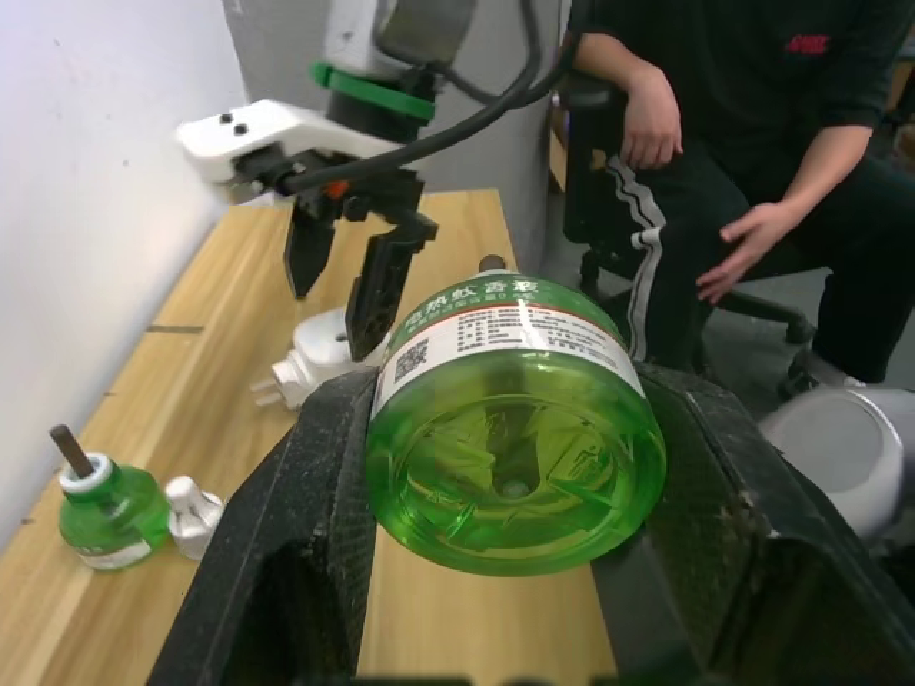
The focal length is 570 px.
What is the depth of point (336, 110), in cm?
25.6
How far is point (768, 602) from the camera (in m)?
0.06
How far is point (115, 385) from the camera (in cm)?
38.1
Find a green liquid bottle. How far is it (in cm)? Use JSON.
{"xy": [515, 423], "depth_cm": 7.4}
